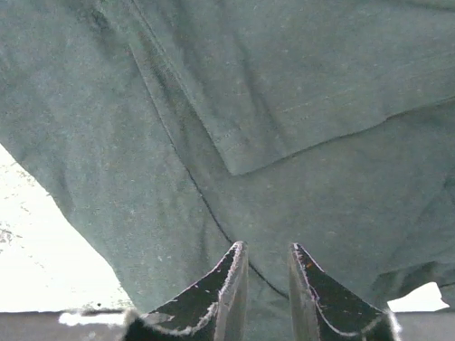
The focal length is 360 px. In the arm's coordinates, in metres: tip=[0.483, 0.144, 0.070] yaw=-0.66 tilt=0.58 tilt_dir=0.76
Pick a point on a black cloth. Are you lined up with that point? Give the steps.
Black cloth: pixel (369, 124)
Going straight down, the gripper lands at: (258, 209)
Gap right in the image ≈ 0.062 m
Gap up in the image ≈ 0.048 m
Image right, in the arm's axes = (cos(yaw), sin(yaw)) = (cos(-0.66), sin(-0.66)) = (0.790, -0.613)
Image up, in the arm's axes = (-sin(yaw), cos(yaw)) = (0.613, 0.790)
Move = gap right × image right + gap up × image up = 0.062 × (0.790, -0.613) + 0.048 × (0.613, 0.790) = (0.078, 0.000) m
New position = tip + move = (0.483, 0.144) + (0.078, 0.000) = (0.561, 0.144) m
Length of the move = √(0.078² + 0.000²) = 0.078 m
Lined up (within 0.02 m)? 0.078 ≥ 0.02, so no
